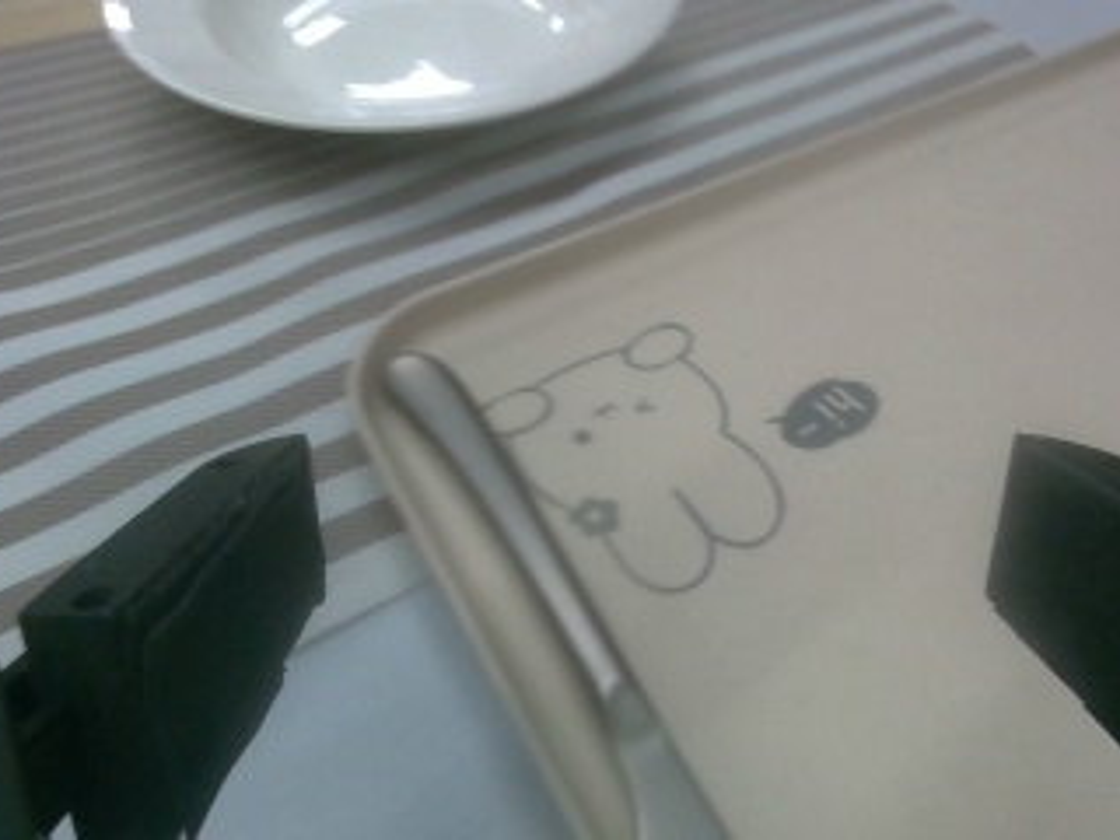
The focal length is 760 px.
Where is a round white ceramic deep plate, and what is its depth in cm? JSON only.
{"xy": [337, 64], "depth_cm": 29.3}
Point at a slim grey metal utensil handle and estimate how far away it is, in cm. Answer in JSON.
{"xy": [673, 796], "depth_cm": 15.1}
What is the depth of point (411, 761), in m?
0.154
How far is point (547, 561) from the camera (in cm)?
17.8
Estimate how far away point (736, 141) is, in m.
0.278
